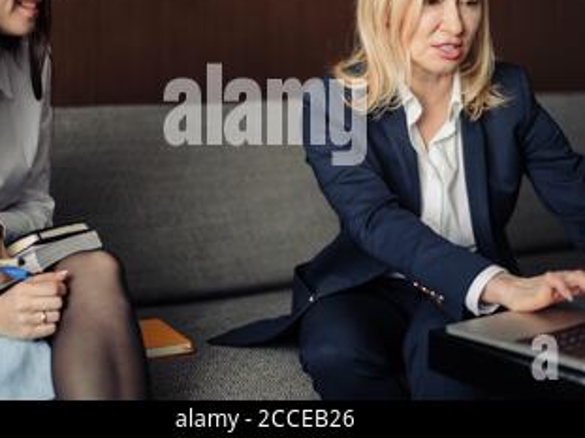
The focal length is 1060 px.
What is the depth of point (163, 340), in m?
1.816
